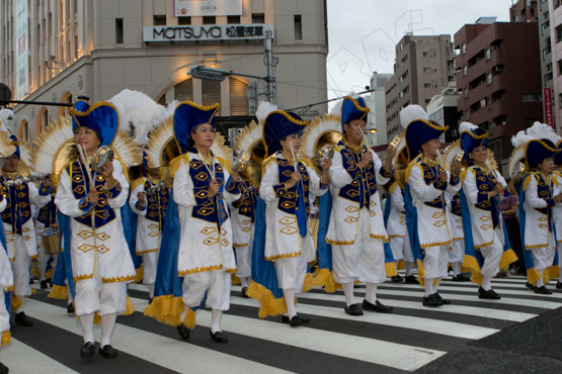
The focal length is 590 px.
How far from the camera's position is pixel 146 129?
22.7ft

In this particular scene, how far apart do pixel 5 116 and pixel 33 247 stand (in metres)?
2.92

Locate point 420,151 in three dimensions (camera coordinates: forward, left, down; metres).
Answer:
(6.73, -1.62, -0.41)

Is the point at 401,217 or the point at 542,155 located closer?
the point at 542,155

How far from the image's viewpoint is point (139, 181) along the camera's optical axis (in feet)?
24.7

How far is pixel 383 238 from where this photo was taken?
20.3ft

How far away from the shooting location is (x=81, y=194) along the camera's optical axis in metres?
4.67

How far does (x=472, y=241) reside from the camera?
6828mm

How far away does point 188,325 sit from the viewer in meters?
5.21

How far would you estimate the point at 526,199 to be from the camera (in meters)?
7.20

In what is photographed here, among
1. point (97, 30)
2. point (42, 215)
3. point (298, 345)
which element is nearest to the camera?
point (298, 345)

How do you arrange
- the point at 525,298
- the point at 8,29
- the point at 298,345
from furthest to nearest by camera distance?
the point at 8,29 > the point at 525,298 > the point at 298,345

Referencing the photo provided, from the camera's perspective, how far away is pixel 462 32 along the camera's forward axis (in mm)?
61588

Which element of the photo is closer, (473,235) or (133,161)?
(133,161)

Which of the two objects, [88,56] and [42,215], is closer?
[42,215]

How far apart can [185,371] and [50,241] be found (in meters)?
4.60

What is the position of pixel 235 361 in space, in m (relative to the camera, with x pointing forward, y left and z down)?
(4.25, 0.33, 1.27)

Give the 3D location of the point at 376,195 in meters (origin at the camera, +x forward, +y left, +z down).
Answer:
(6.41, -1.05, 0.10)

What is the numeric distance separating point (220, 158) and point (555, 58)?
155ft

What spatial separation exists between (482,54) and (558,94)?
13.2 m

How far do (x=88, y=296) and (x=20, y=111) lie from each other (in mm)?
43352

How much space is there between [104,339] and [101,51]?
2909 centimetres

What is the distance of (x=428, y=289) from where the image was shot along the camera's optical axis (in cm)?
645
